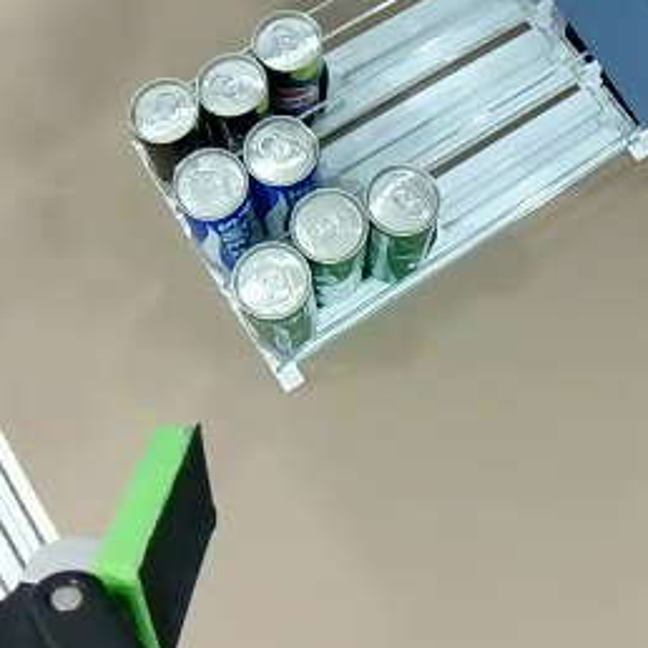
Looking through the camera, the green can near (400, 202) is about 60.3cm away.
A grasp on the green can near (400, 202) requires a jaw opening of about 4.3cm.
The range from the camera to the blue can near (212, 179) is 59.4cm.
